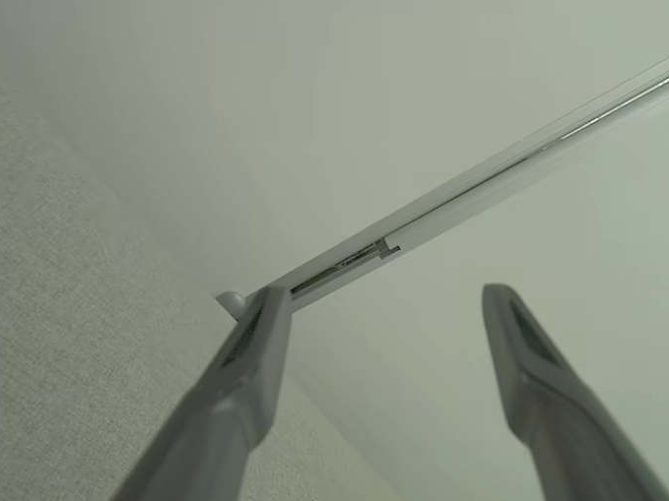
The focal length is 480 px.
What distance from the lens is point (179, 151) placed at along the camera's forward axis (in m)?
0.71

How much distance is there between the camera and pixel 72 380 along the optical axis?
27.1cm

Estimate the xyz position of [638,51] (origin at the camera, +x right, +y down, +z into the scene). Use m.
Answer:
(0.434, -0.287, 0.641)

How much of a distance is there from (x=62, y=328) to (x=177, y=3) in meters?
0.49

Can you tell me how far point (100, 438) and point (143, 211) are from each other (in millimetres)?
528

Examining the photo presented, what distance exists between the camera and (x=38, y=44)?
2.113ft

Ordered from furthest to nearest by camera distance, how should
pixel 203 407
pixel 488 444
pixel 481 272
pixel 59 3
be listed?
pixel 488 444 → pixel 481 272 → pixel 59 3 → pixel 203 407

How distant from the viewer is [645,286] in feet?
2.61

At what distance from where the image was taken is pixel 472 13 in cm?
62.7

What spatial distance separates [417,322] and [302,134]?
367 mm

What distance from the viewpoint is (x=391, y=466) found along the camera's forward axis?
3.181 ft

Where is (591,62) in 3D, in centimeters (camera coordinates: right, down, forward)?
(36.5, -27.0, 64.9)

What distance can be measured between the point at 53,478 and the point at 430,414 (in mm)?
783

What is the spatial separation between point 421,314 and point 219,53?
49.9 centimetres

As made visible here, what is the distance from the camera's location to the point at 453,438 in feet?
3.08

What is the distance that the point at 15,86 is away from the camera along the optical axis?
389 mm

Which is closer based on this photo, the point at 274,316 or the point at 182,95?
the point at 274,316

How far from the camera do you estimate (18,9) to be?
62.6 centimetres

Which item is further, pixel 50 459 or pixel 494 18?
pixel 494 18

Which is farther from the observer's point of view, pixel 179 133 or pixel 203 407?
pixel 179 133

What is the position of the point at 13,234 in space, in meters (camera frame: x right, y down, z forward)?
(-0.181, -0.009, 0.294)

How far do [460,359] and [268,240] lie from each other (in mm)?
405

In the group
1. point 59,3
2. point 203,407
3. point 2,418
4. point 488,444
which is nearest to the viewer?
point 203,407
